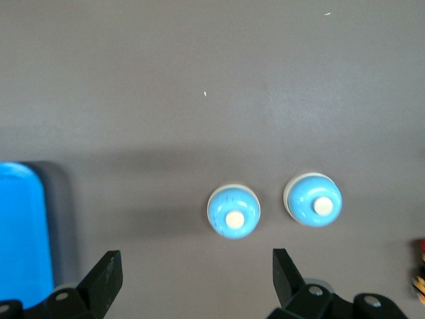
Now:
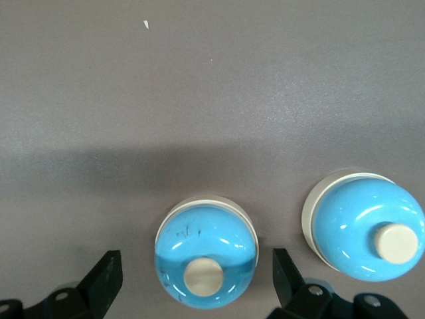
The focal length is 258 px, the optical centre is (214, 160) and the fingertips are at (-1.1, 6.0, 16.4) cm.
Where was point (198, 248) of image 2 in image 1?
[232, 207]
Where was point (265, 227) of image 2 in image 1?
[263, 200]
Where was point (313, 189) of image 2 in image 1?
[289, 181]
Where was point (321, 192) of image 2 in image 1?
[292, 183]
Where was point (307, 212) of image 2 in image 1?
[286, 194]
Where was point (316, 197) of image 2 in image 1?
[290, 186]
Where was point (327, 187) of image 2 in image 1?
[295, 180]
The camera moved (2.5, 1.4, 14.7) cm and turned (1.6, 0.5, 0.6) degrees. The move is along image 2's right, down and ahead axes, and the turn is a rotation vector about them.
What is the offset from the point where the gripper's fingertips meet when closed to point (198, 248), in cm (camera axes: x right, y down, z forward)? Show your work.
Match in image 1: (232, 207)
Lens distortion: small
Without the rotation = (232, 207) rotated by (-1.6, -0.5, -0.6) degrees = (230, 214)
Disparity in y = 214 - 248 = -34 px
Pixels from centre = 214 - 160 = 54 px
Depth = (focal length * move down - pixels from centre * move ahead) / disparity = (258 * 1.4 - 54 * 14.7) / (-34) = (361.2 - 793.8) / (-34) = -432.6 / (-34) = 12.7 cm
Right of the camera = (x - centre x) * depth / focal length = (198 - 214) * 12.7 / 258 = -0.8 cm
Down from the camera = (y - centre y) * depth / focal length = (248 - 160) * 12.7 / 258 = 4.3 cm
From the fingertips = (right, down, depth) - fingertips = (-0.8, 4.3, 12.7) - (-1.1, 6.0, 16.4) = (0.3, -1.7, -3.7) cm
Between the fingers? no
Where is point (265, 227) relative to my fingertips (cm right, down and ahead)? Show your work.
Match in image 1: (263, 200)
Lens distortion: small, but there's too little parallax to triangulate reliably
Estimated depth ≈ 16.5 cm
Right of the camera = (x - centre x) * depth / focal length = (265 - 214) * 16.5 / 258 = 3.3 cm
Down from the camera = (y - centre y) * depth / focal length = (227 - 160) * 16.5 / 258 = 4.3 cm
From the fingertips = (right, down, depth) - fingertips = (3.3, 4.3, 16.5) - (-1.1, 6.0, 16.4) = (4.4, -1.7, 0.1) cm
Between the fingers? maybe
